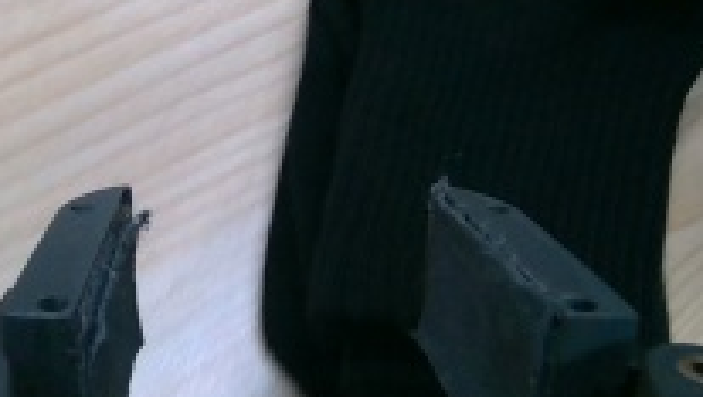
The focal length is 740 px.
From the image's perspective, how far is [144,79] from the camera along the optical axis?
19.1 cm

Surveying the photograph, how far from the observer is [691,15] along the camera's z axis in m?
0.232

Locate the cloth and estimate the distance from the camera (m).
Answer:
[487,117], 0.202 m

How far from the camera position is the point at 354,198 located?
0.594 ft

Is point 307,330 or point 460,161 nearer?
point 307,330

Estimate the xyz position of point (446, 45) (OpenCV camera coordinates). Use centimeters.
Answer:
(2.5, -4.2, 21.0)

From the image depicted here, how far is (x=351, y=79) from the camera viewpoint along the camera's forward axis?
0.657ft

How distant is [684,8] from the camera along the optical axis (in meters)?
0.232

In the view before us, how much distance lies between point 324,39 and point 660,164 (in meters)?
0.093

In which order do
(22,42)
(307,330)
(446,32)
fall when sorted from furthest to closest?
(446,32) → (22,42) → (307,330)

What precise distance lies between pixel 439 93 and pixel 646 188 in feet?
0.185

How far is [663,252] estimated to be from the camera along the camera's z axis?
196mm

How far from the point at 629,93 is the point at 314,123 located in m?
0.086

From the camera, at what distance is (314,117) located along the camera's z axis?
0.635ft

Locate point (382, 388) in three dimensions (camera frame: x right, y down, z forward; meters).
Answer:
(0.006, 0.040, 0.160)

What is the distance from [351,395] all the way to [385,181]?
0.054 meters

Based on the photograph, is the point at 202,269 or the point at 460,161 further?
the point at 460,161

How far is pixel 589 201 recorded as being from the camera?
19.7cm
